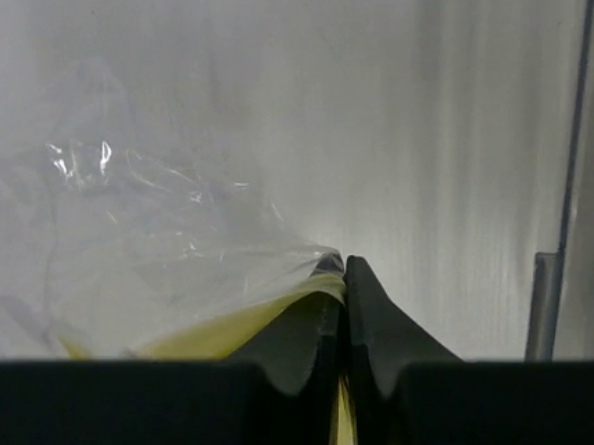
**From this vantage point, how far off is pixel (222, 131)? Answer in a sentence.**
Relative to the camera, pixel (222, 131) sits at a depth of 9.7 in.

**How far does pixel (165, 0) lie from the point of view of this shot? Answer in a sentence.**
Judging by eye, pixel (165, 0) is 9.2 in from the camera.

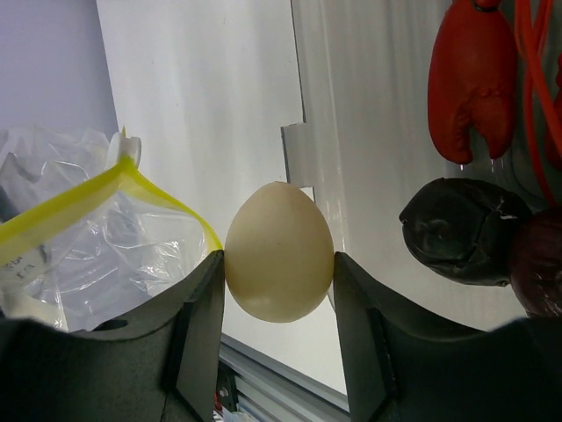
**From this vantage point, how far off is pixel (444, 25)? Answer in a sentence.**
Relative to the camera, pixel (444, 25) sits at a depth of 6.8 in.

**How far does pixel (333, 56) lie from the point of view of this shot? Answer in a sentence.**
Judging by eye, pixel (333, 56) is 10.5 in from the camera.

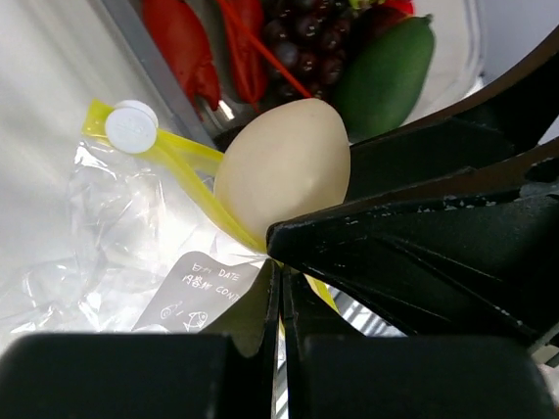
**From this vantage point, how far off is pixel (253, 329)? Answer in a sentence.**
Relative to the camera, pixel (253, 329) sits at a depth of 3.1 in.

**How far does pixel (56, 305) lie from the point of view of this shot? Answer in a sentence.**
Judging by eye, pixel (56, 305) is 9.7 in from the camera.

